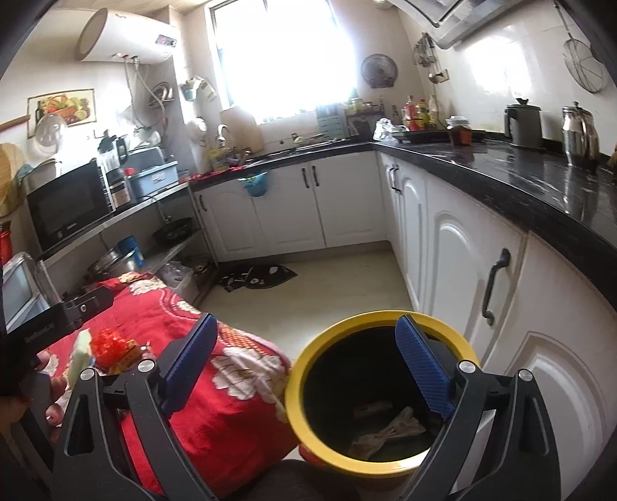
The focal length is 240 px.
Q1. For this image, is the spot at (402, 387) less than 19 cm away from the camera?
(1) No (2) Yes
A1. (1) No

Q2. What's the depth to the spot at (122, 224)?
(1) 203 cm (2) 124 cm
A2. (2) 124 cm

Q3. Is the yellow-rimmed bin at pixel (305, 355) located more distant from the camera compared to the spot at (375, 140)?
(1) Yes (2) No
A3. (2) No

Q4. how far away is the spot at (456, 282) from the camera in this shot
(1) 81 cm (2) 303 cm (3) 157 cm (4) 42 cm
A4. (4) 42 cm

